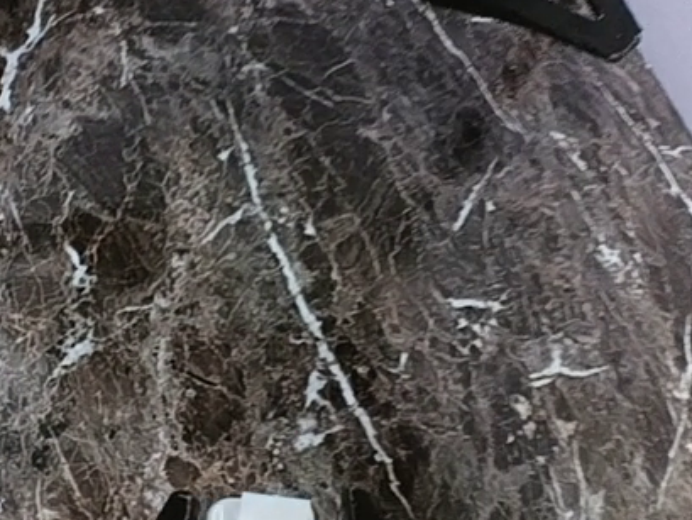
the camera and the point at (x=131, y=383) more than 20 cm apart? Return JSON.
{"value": true}
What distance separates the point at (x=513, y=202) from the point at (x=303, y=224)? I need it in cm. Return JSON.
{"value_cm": 16.7}
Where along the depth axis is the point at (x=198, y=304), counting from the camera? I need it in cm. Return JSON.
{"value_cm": 30.1}
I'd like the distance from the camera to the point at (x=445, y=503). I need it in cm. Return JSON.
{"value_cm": 29.3}
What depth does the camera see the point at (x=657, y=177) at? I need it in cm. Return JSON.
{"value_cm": 50.6}
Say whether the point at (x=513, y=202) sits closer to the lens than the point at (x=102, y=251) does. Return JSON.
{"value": false}
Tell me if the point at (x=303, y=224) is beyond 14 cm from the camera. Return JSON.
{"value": true}
